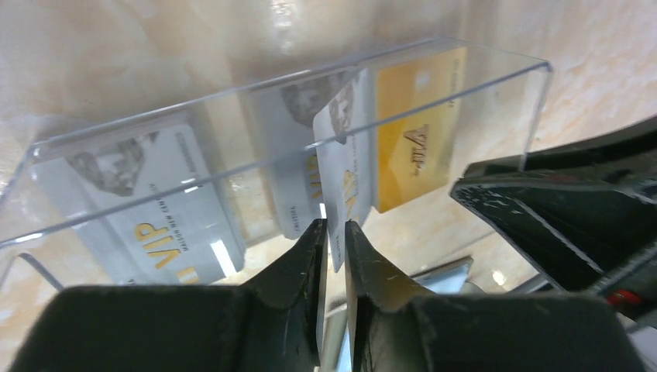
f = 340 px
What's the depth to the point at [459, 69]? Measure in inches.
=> 6.8 in.
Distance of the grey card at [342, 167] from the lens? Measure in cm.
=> 14.3 cm.
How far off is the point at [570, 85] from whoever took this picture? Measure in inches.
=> 10.2 in.
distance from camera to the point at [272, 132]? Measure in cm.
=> 15.7 cm.
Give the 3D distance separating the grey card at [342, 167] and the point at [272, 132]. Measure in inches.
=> 1.5 in.
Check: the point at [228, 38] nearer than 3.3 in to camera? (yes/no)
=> No.
